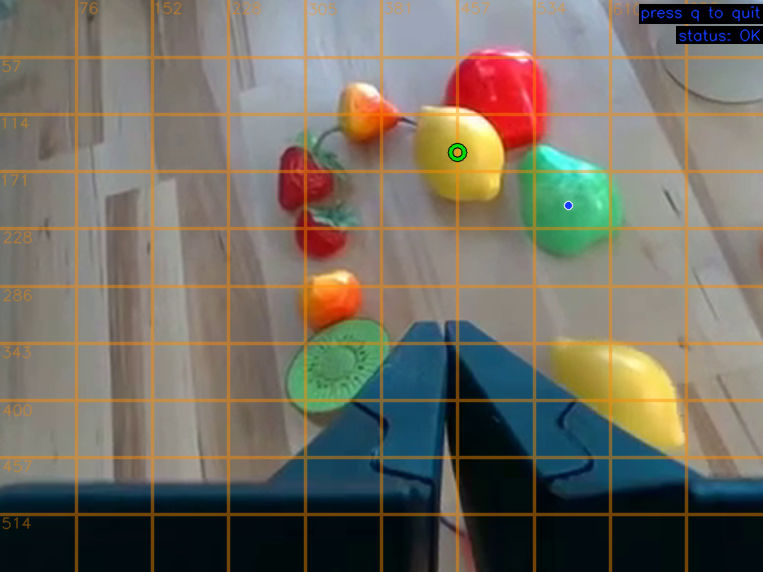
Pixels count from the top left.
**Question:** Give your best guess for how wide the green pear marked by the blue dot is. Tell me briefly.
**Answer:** Probably around 48 mm.

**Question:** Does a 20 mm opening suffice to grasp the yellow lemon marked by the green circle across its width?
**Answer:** no

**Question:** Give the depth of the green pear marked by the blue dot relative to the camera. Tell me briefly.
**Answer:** Approximately 307 mm.

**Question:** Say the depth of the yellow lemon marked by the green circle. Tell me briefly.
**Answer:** It's 309 mm away.

